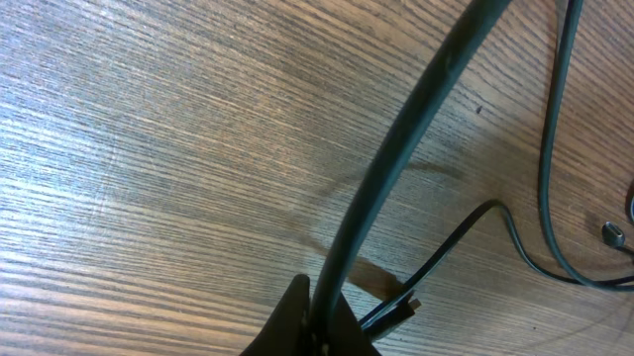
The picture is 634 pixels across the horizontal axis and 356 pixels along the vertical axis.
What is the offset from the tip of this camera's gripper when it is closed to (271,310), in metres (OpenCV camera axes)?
(-0.022, 0.032, 0.064)

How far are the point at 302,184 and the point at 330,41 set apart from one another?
0.055 m

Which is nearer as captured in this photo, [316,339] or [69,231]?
[316,339]

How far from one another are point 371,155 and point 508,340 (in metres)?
0.189

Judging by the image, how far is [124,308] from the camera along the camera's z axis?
140 millimetres

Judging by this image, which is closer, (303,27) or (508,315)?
(303,27)

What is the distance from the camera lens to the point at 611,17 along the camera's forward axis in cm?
12.9

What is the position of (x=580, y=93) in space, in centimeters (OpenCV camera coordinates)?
(11.7, -3.8, 14.2)

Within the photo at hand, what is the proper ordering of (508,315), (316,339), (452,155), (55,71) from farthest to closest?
1. (508,315)
2. (452,155)
3. (55,71)
4. (316,339)

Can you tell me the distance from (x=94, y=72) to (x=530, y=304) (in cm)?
26.2

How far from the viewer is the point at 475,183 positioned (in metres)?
0.152

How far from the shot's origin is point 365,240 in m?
0.153

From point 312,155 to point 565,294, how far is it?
0.677ft

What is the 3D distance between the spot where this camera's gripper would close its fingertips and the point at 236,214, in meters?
0.052

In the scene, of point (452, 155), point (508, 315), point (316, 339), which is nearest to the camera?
point (316, 339)

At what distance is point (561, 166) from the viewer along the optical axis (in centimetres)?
16.0

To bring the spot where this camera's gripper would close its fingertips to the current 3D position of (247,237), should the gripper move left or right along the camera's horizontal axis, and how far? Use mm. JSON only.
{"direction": "left", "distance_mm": 29}

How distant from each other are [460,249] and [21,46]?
19.4 cm

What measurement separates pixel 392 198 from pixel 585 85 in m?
0.099

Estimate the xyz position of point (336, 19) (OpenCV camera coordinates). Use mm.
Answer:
(6, -53, 107)

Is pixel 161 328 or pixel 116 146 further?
pixel 161 328

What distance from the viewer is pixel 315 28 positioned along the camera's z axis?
0.349ft

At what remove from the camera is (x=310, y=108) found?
0.388ft

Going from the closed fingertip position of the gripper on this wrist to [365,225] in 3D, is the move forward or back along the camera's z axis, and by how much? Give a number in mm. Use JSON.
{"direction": "back", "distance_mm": 30}

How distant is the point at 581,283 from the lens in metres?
0.211

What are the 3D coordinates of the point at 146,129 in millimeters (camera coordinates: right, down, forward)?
(-58, -17, 109)

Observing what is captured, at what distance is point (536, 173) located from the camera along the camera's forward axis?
0.518 feet
